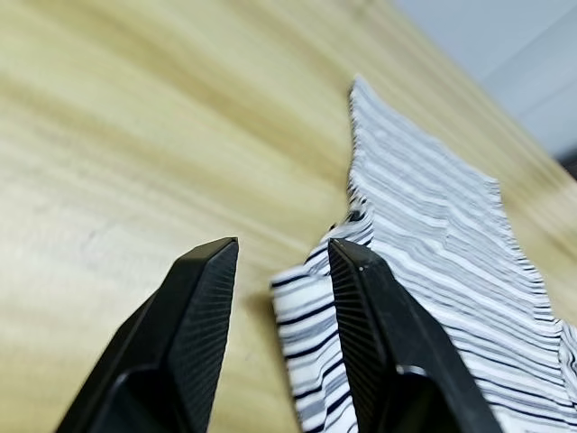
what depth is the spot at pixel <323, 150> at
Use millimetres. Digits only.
258

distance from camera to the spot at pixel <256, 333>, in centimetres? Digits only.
14.9

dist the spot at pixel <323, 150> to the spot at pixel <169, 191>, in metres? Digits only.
0.151

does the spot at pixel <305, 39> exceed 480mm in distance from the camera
No.

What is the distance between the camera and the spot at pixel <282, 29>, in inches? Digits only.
12.3

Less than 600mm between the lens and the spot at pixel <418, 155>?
Yes.

